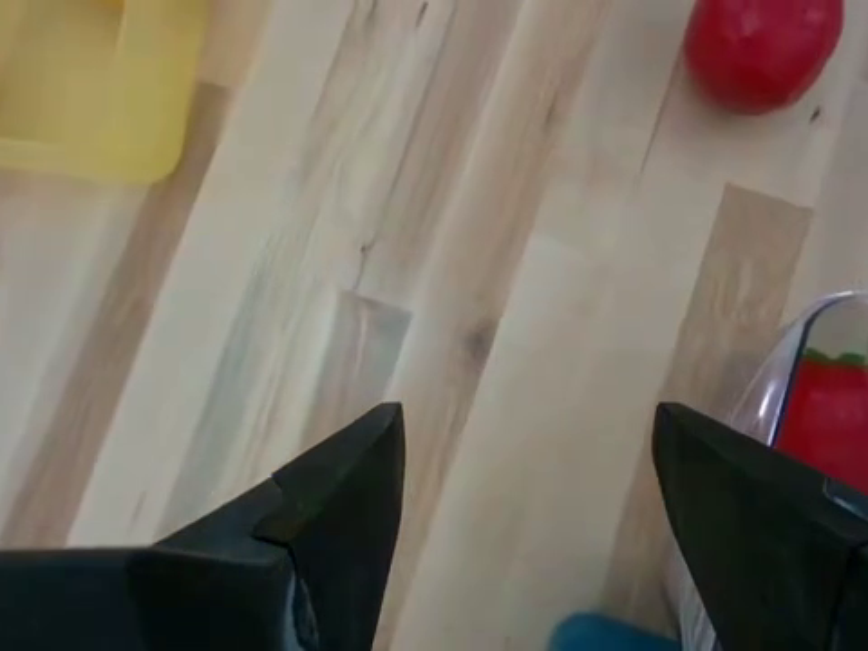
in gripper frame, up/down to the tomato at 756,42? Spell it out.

up nine centimetres

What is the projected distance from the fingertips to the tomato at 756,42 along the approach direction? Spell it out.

eighteen centimetres

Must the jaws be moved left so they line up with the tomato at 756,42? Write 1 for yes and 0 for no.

0

